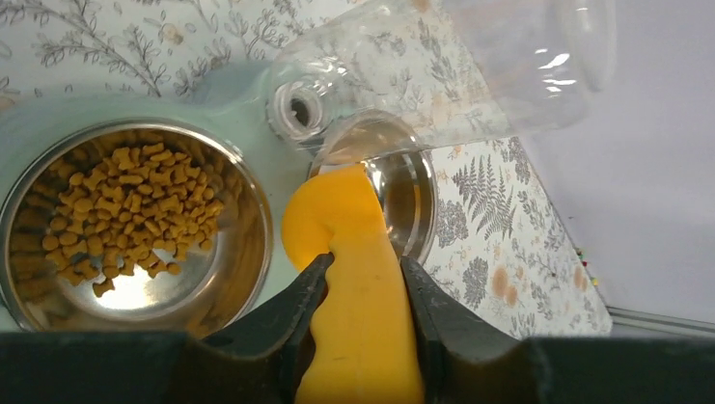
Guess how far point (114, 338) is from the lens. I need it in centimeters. 3.4
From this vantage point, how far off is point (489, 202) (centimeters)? 51.5
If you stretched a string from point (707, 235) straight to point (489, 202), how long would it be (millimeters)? 366
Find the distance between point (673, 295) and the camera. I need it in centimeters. 75.7
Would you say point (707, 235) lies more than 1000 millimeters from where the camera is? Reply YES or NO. NO
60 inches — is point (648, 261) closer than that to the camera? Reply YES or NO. YES
